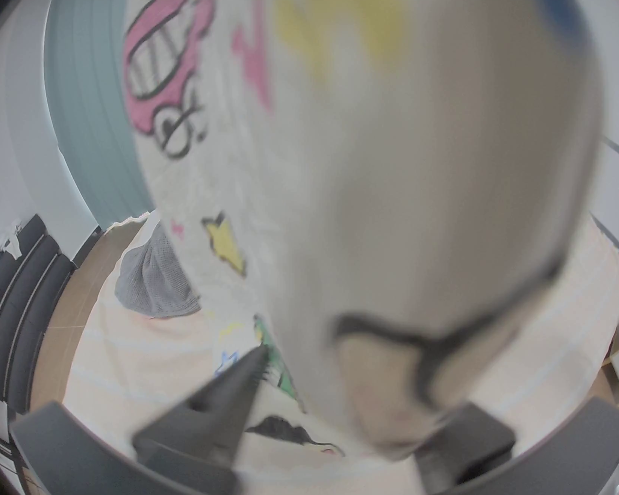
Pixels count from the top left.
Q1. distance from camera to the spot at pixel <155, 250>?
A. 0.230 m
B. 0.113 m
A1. A

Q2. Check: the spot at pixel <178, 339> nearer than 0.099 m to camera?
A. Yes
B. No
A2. B

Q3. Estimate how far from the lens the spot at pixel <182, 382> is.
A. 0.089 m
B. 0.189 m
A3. B

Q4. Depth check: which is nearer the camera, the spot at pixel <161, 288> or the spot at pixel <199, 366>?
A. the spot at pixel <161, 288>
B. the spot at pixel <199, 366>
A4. B

